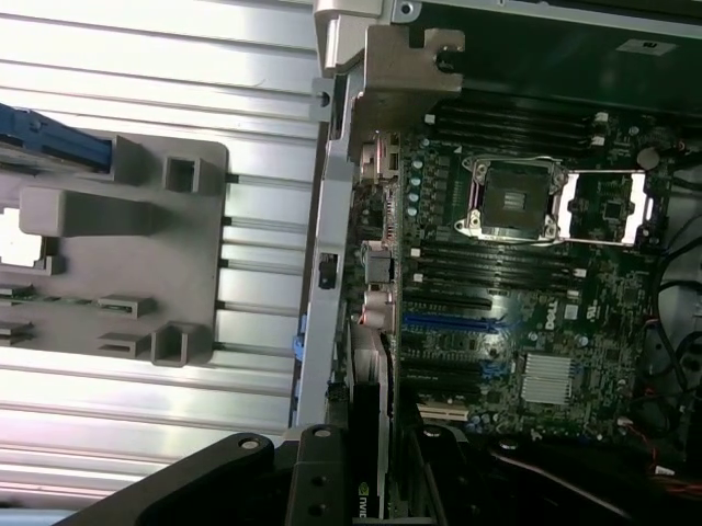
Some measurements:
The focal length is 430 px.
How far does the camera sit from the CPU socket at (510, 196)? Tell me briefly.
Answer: In this image, the depth of the CPU socket at (510, 196) is roughly 38.3 cm.
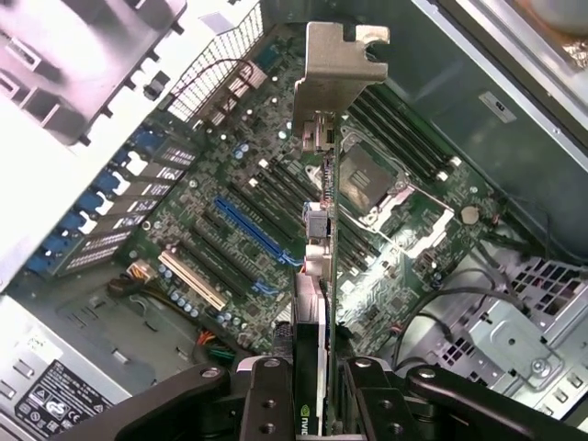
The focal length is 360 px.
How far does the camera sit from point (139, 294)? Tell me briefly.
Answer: In this image, the depth of point (139, 294) is roughly 36.7 cm.
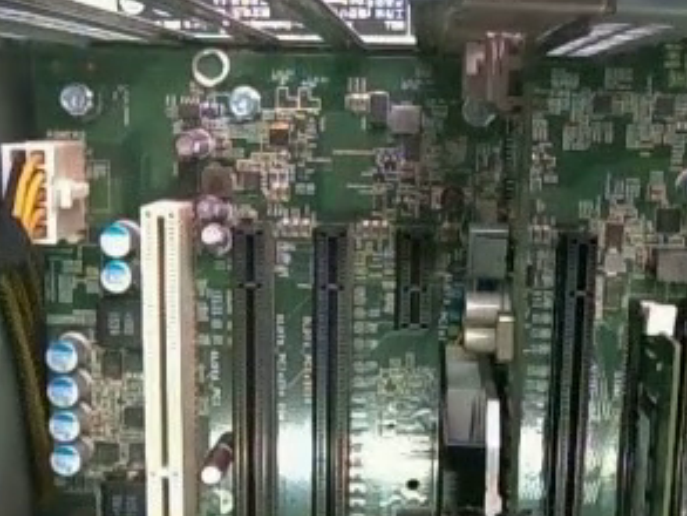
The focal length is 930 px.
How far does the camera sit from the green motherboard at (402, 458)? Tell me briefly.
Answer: In this image, the depth of the green motherboard at (402, 458) is roughly 24.3 cm.
